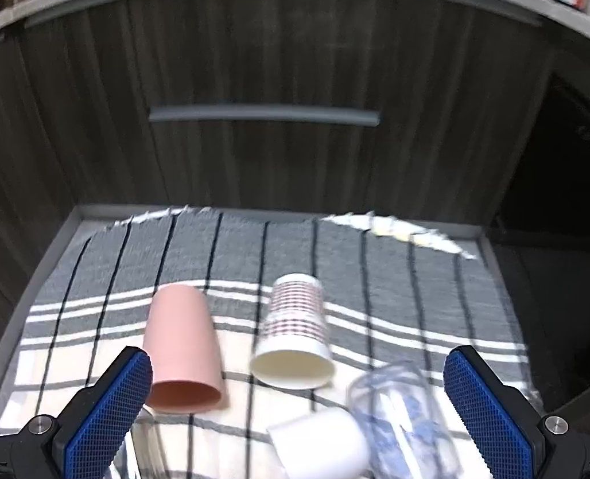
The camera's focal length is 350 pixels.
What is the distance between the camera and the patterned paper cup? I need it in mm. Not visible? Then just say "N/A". 282
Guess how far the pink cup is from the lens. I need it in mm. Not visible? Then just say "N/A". 270
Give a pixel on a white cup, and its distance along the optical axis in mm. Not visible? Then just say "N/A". <319, 454>, 215 mm
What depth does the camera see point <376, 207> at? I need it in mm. 1018
